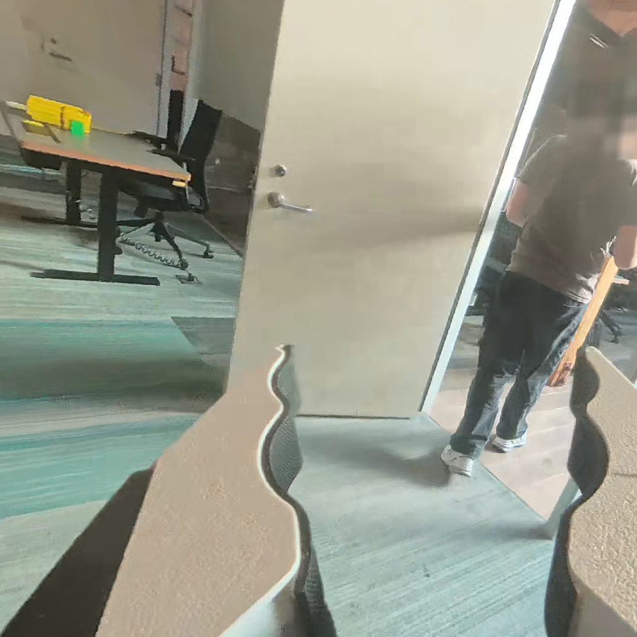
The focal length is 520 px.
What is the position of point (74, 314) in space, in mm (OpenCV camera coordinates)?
(-1130, 25, 2897)

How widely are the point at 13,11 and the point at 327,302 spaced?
488.3cm

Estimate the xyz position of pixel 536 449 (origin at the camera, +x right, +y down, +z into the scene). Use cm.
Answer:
(113.5, 68.8, 245.6)

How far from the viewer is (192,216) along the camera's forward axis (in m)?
5.228

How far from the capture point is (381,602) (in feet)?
4.777

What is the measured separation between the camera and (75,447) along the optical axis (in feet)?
6.337

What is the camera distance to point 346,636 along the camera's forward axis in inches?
52.74

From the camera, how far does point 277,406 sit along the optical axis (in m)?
0.110

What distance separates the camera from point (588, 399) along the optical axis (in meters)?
0.098

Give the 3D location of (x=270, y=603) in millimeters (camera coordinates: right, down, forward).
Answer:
(-6, 38, 67)

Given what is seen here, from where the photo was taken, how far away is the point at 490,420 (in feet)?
6.934

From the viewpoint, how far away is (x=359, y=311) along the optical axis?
2.232 m

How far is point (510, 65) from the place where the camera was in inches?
77.90
